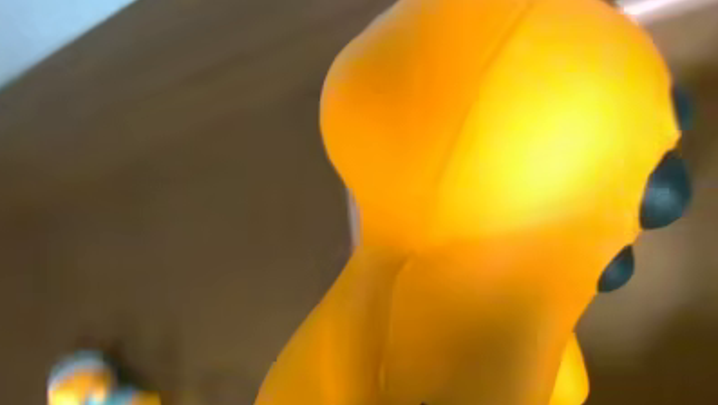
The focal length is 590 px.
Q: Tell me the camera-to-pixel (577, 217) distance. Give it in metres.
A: 0.105 metres
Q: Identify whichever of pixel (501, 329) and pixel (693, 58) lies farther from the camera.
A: Pixel (693, 58)
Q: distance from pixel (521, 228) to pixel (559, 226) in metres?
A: 0.008 metres
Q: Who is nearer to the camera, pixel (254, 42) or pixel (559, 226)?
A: Pixel (559, 226)
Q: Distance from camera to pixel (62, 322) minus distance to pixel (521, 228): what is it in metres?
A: 0.443 metres
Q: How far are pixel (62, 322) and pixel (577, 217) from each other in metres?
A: 0.552 metres
